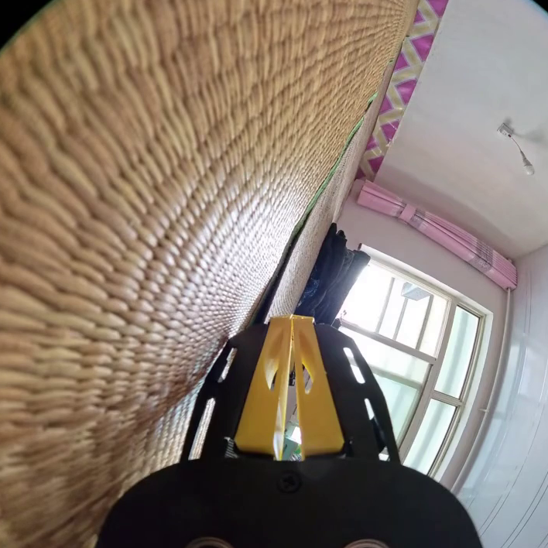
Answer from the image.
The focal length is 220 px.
Compute the depth of pixel column 446, row 409 in camera coordinates. A rough figure will do.
Around 2.3 meters.
What's the camera depth reading for pixel column 386, row 303? A rough figure will do.
About 2.9 meters from the camera.
Report the depth value at the pink curtain roll at column 440, row 234. A rough figure will do.
It's about 2.6 meters away.
